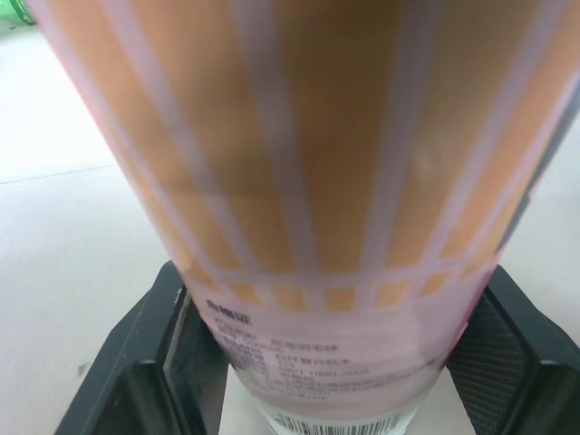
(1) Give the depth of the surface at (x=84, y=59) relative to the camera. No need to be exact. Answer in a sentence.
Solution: It's 4 cm away.
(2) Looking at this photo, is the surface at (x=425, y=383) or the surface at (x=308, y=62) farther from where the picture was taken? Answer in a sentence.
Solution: The farther one is the surface at (x=425, y=383).
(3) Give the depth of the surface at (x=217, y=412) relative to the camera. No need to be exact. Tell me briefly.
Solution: 7 cm from the camera.
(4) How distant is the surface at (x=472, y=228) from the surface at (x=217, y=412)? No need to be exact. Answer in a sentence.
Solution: The distance is about 6 cm.
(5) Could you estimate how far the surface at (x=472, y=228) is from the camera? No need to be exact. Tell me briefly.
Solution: Approximately 5 cm.
